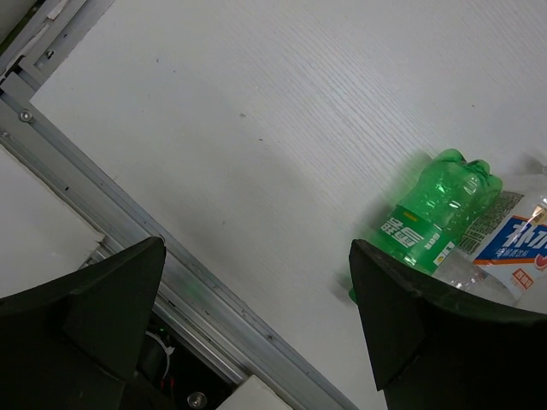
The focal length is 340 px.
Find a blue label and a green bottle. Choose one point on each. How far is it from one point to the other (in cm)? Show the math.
Blue label: pixel (519, 241), depth ≈ 26.6 cm
Green bottle: pixel (455, 191), depth ≈ 27.4 cm
Gap across the image ≈ 6.3 cm
Depth gap = 27.4 - 26.6 = 0.8 cm
Total distance = sqrt(gap across the image^2 + depth gap^2) = sqrt(6.3^2 + 0.8^2) = 6.4 cm
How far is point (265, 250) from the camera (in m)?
0.335
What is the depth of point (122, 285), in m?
0.109
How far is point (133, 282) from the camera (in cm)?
11.7
